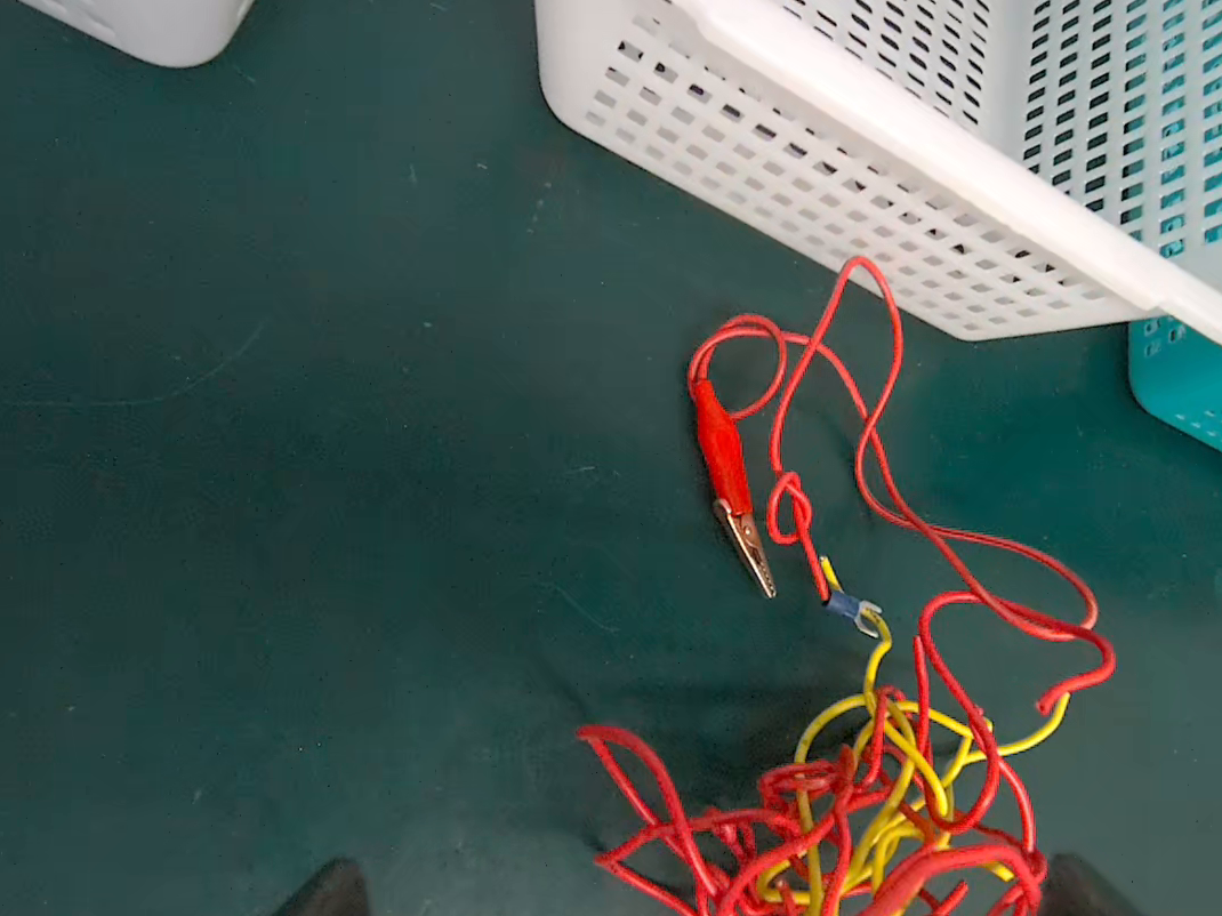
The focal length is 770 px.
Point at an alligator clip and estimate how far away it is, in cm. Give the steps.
Location: (715, 428)
Edges: (705, 380), (749, 570)
Apparent size = √((749 - 705)² + (570 - 380)²) = 195 px
Physical size ≈ 5.9 cm
Depth = focal length × physical size / apparent size = 770 × 5.9 / 195 = 23.3 cm
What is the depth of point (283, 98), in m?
0.222
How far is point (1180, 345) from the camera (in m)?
0.326
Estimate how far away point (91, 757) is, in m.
0.170
